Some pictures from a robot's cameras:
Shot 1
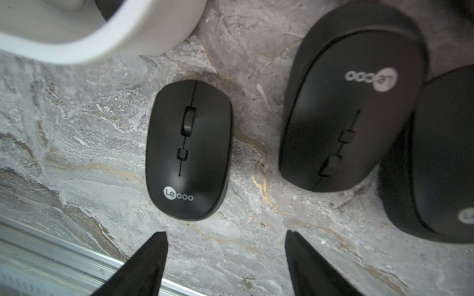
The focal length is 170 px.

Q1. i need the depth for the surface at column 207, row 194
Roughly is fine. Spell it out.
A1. Eleven centimetres

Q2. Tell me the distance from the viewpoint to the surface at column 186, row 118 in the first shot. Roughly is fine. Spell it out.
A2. Ten centimetres

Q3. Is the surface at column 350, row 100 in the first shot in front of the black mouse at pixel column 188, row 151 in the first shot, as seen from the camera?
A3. Yes

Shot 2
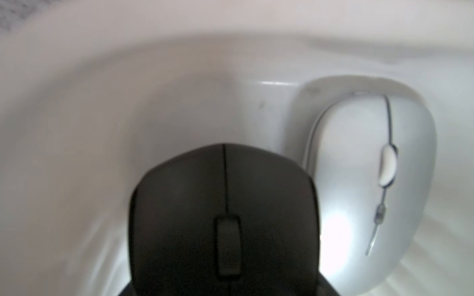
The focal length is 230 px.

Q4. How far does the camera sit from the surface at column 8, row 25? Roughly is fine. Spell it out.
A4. Seven centimetres

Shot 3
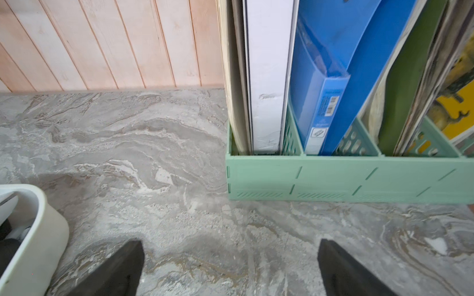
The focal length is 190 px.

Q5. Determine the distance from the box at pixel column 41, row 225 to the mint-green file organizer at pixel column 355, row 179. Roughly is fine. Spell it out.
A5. Thirty-four centimetres

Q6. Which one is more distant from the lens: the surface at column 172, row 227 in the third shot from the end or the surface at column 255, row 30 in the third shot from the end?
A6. The surface at column 172, row 227 in the third shot from the end

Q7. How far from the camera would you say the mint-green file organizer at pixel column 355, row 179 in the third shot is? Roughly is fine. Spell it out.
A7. Twenty-three centimetres

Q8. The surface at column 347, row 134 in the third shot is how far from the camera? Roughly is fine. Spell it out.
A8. Twenty-six centimetres

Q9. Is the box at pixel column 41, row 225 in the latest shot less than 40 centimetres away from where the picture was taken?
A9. Yes

